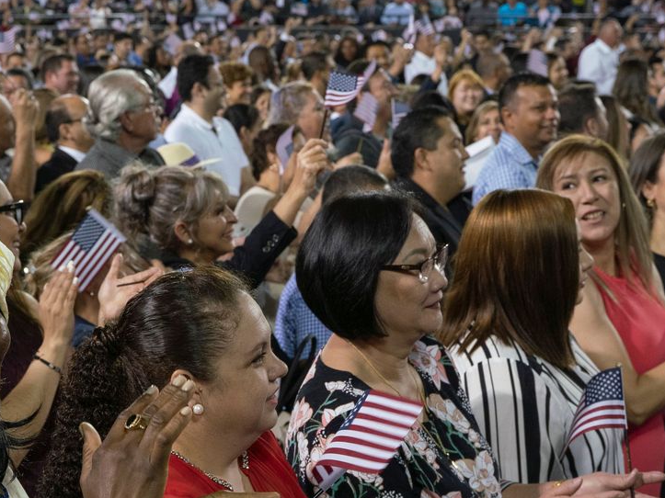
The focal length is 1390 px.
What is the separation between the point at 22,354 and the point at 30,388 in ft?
1.00

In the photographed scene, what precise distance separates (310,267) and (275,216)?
151 cm

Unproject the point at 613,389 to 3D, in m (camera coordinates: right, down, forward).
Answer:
(0.48, 0.25, 2.52)

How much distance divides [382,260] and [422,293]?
0.28 feet

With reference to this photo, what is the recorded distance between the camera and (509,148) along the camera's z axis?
5.40 metres

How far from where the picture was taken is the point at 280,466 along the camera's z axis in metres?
2.13

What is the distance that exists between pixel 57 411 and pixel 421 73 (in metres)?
9.02

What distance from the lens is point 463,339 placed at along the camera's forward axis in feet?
9.41

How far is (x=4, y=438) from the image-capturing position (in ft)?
5.04

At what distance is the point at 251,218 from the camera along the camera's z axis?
16.9ft

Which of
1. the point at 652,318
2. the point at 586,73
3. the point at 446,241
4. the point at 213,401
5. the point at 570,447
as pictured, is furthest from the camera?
the point at 586,73

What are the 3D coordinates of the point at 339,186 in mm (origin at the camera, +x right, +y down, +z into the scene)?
(16, -167, 3833)

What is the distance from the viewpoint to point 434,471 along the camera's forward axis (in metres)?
2.23

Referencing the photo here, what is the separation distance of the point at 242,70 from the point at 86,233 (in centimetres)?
574

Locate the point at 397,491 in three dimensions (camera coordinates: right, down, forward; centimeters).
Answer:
(10, 37, 218)

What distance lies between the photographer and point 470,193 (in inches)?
201

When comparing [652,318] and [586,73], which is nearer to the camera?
[652,318]

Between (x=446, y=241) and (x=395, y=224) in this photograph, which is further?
(x=446, y=241)

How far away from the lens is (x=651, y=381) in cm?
323

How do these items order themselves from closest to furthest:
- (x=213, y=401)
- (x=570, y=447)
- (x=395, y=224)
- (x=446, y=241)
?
(x=213, y=401), (x=395, y=224), (x=570, y=447), (x=446, y=241)

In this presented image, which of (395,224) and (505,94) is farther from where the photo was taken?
(505,94)

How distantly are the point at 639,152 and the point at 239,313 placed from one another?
2.56 meters

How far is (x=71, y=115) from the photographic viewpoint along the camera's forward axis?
6139 millimetres
